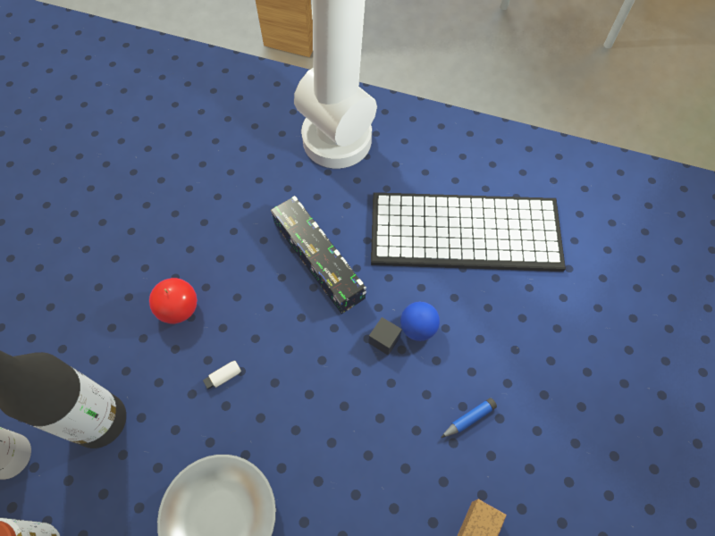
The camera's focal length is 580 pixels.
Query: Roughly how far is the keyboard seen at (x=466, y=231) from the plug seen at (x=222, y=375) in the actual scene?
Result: That's roughly 43.2 cm.
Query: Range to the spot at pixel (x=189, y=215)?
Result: It's about 95.9 cm away.
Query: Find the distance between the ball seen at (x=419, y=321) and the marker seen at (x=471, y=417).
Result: About 14.8 cm.
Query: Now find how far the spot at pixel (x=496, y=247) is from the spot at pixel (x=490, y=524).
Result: I get 40.3 cm.
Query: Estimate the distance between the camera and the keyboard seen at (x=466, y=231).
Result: Roughly 92.4 cm from the viewpoint.
